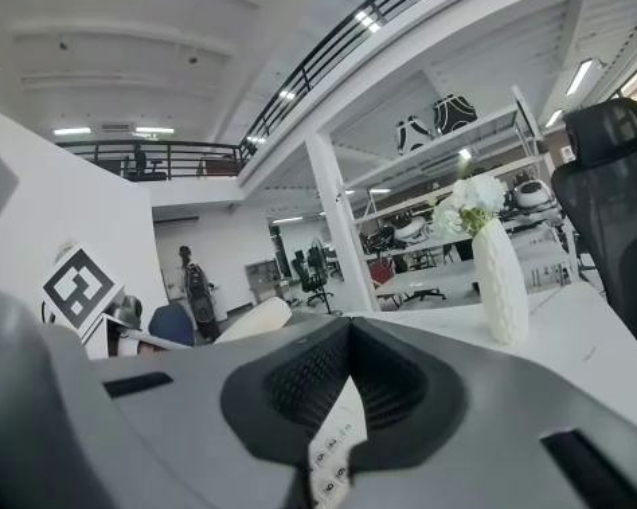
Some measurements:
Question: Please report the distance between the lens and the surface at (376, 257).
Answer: 204 centimetres.

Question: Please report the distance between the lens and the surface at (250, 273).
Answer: 516 centimetres.

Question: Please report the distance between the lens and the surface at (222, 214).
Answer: 489 centimetres.

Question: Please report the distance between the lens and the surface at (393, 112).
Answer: 229 centimetres.

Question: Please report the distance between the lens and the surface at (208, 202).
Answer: 370 centimetres.

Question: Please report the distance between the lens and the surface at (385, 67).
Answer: 128 centimetres.

